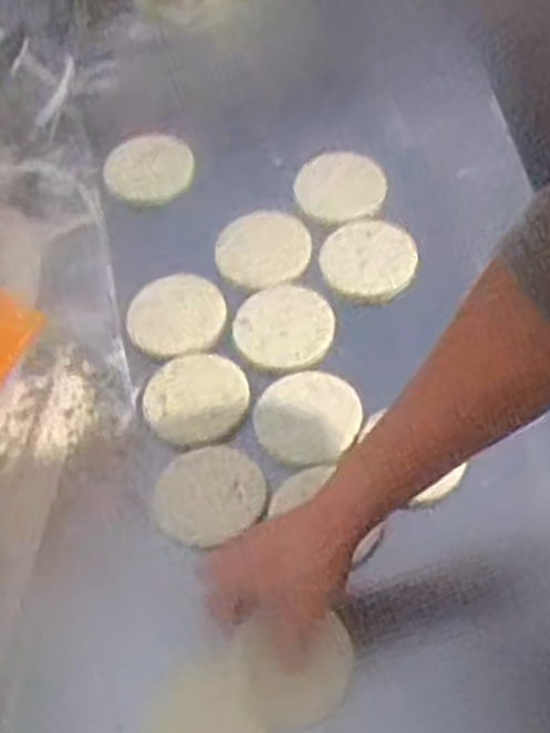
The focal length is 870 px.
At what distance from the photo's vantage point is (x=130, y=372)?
2.807 feet

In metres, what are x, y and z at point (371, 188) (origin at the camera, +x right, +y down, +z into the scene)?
(0.106, -0.192, 0.970)

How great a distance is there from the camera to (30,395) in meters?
0.857

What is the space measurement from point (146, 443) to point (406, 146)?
501 millimetres

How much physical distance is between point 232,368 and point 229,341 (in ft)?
0.107

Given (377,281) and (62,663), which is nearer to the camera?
(62,663)

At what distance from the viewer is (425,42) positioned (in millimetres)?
1071

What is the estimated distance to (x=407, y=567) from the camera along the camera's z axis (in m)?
0.784

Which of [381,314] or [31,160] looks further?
[31,160]

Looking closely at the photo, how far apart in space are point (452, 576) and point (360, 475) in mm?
280

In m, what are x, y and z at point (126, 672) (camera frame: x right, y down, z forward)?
(-0.119, 0.245, 0.690)

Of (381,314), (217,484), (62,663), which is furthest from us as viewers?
(381,314)

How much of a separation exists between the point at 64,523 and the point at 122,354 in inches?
7.25

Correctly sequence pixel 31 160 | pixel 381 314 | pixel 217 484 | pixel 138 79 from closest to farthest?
pixel 217 484, pixel 381 314, pixel 31 160, pixel 138 79

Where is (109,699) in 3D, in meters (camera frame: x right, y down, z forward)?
(-0.130, 0.260, 0.673)

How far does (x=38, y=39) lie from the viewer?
102.2cm

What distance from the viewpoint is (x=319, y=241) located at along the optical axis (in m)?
0.922

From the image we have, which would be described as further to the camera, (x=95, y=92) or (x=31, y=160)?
(x=95, y=92)

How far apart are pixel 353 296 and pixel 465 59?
0.392 metres

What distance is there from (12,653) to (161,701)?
122mm

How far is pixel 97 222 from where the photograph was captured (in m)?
0.976

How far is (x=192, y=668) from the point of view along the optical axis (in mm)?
697

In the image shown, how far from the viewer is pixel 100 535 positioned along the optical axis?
770 millimetres
